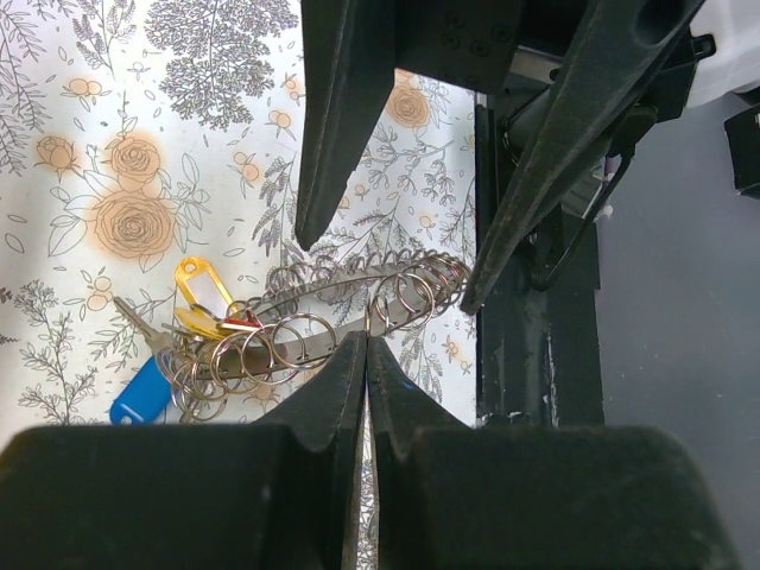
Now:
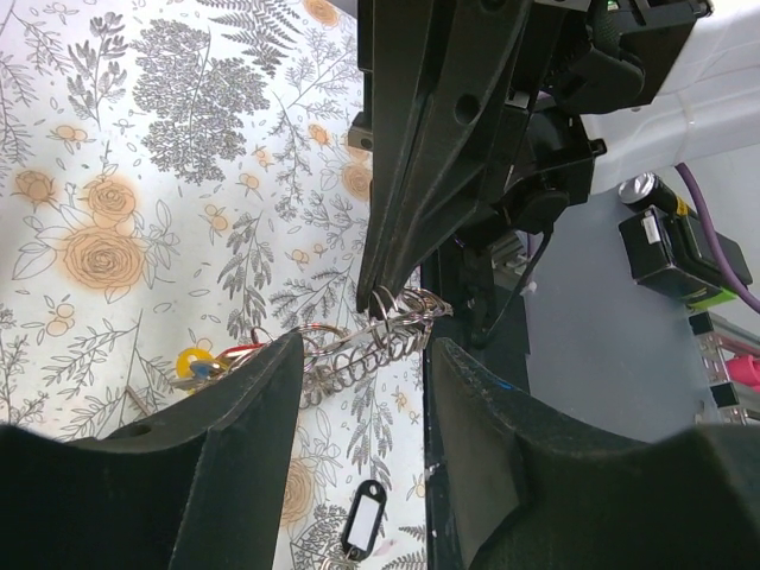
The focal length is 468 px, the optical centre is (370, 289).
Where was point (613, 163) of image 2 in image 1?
[723, 66]
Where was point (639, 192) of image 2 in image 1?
[758, 78]
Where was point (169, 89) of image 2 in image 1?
[183, 18]
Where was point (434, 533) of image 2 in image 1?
hidden
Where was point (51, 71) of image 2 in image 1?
[55, 14]
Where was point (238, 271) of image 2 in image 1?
[273, 224]
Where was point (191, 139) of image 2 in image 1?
[213, 76]
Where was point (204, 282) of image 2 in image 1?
[238, 240]
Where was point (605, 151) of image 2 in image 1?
[713, 51]
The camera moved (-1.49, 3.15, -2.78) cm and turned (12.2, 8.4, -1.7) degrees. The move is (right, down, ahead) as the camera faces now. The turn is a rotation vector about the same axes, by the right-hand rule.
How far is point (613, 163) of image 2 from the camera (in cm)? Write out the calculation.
Match in image 1: (723, 66)
Lens distortion: small
With the camera's turn undone = (723, 66) rotated by (-12.2, -8.4, 1.7) degrees = (611, 200)
Shift in y = 200 − 163 = 37 px
Pixels from centre = 200 − 289 = -89 px
Depth = (focal length × move down − pixels from centre × move ahead) ÷ shift = (468 × 3.15 − (-89) × (-2.78)) ÷ 37 = (1474.2 − 247.42) ÷ 37 = 1226.78 ÷ 37 = 33.2 cm
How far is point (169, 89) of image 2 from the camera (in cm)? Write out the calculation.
Match in image 1: (183, 18)
Lens distortion: small
With the camera's turn undone = (183, 18) rotated by (-12.2, -8.4, 1.7) degrees = (128, 119)
Shift in x = 128 − 169 = -41 px
Pixels from centre = 128 − 370 = -242 px
Depth = (focal length × move right − pixels from centre × move ahead) ÷ shift = (468 × (-1.49) − (-242) × (-2.78)) ÷ (-41) = (-697.32 − 672.76) ÷ (-41) = -1370.08 ÷ (-41) = 33.4 cm
